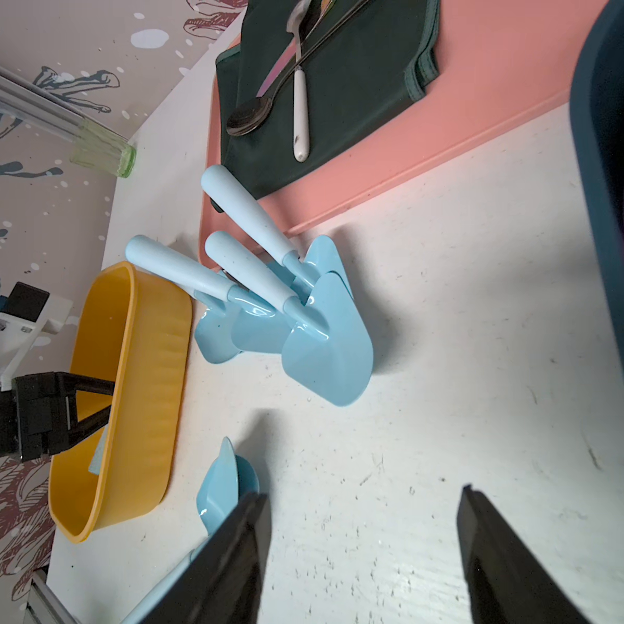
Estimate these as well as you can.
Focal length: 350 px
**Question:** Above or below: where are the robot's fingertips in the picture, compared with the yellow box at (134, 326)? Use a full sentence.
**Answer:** The robot's fingertips appear below the yellow box at (134, 326) in the picture.

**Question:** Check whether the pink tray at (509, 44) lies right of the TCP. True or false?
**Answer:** True.

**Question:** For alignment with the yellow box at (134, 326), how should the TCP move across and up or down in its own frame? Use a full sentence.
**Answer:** The in-plane displacement from the gripper axis to the yellow box at (134, 326) amounts to 21.0 cm left and 7.0 cm down.

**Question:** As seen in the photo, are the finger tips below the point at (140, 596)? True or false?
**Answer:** False.

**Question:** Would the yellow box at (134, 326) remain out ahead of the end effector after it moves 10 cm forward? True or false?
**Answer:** True.

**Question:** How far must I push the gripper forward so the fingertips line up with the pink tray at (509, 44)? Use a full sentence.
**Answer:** For the fingertips to be even with the pink tray at (509, 44), the arm must advance 17.9 cm.

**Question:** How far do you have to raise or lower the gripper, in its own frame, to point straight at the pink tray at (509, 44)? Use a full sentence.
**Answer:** The TCP, moving up or down in the tool frame to center on the pink tray at (509, 44), needs to go 12.4 cm up.

